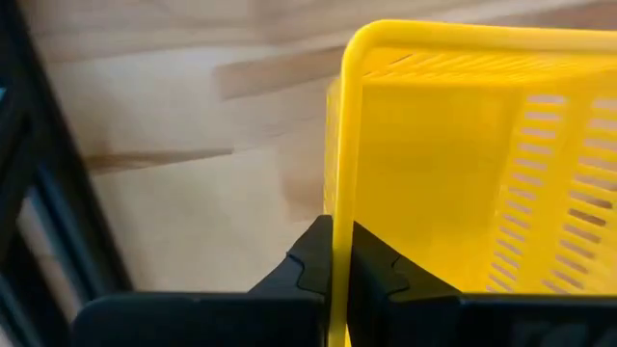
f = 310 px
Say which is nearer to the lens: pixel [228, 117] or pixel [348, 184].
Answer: The nearer one is pixel [348, 184].
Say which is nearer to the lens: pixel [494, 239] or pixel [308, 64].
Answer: The nearer one is pixel [308, 64].
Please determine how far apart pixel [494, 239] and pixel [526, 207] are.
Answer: About 1 inch apart.
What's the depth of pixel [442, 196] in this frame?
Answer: Estimated at 7 inches.
